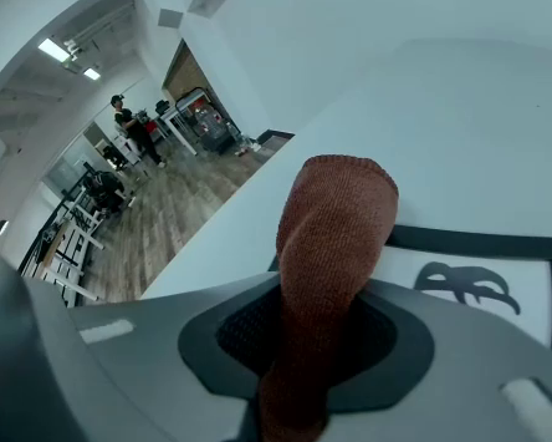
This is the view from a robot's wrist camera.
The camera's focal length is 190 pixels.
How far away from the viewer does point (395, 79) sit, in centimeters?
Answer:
22.3 centimeters
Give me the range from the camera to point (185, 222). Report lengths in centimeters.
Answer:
169.7 centimeters
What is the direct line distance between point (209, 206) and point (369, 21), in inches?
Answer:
65.4 inches
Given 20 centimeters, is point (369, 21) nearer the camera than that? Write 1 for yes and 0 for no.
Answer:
0
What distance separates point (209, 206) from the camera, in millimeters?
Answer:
1650 millimeters
